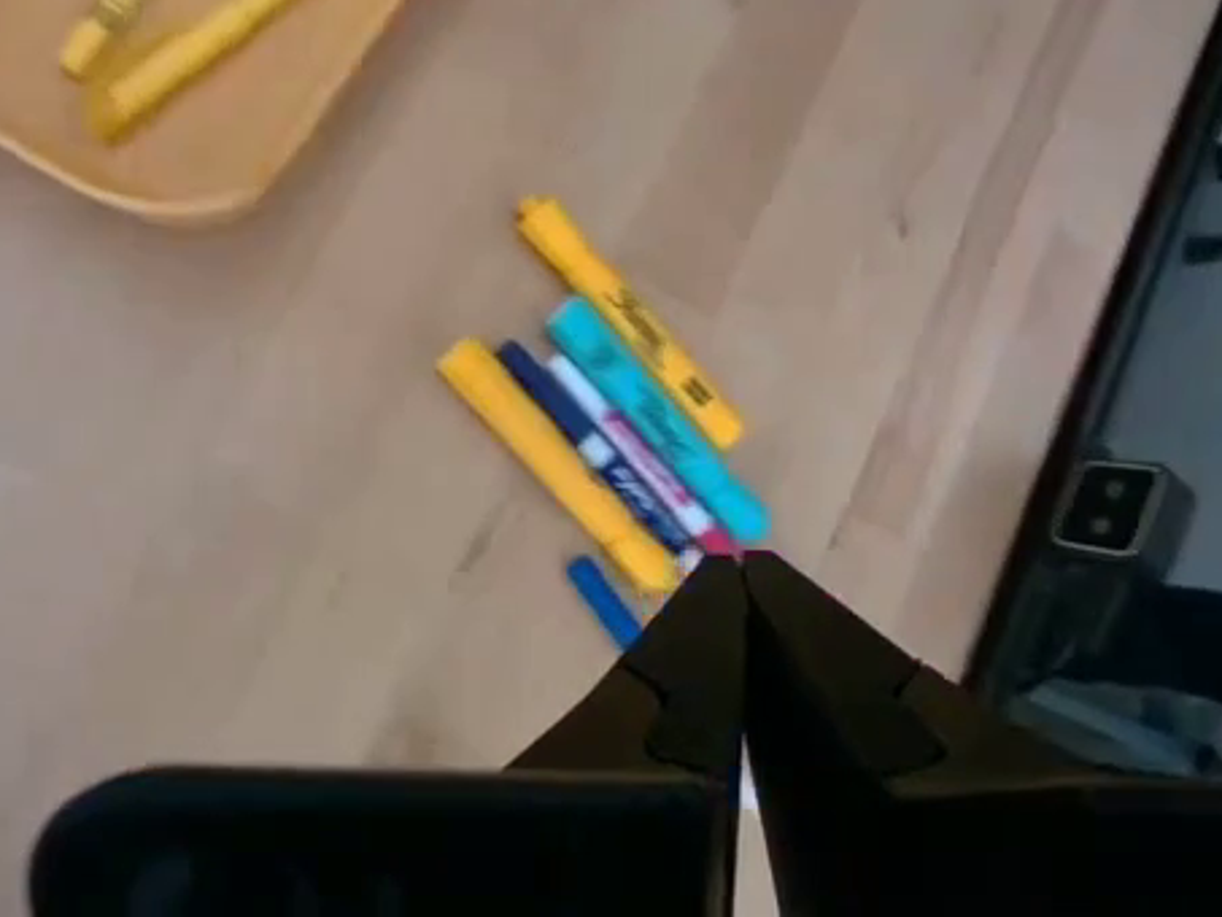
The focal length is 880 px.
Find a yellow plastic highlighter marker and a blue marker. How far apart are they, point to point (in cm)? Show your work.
Yellow plastic highlighter marker: pixel (125, 98), depth: about 27.4 cm
Blue marker: pixel (581, 333), depth: about 32.3 cm
Gap across the image: about 15.8 cm
Depth gap = 32.3 - 27.4 = 4.9 cm
Total distance = sqrt(gap across the image^2 + depth gap^2) = sqrt(15.8^2 + 4.9^2) = 16.5 cm
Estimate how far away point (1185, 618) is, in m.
0.390
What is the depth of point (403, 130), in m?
0.315
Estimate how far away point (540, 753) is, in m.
0.061
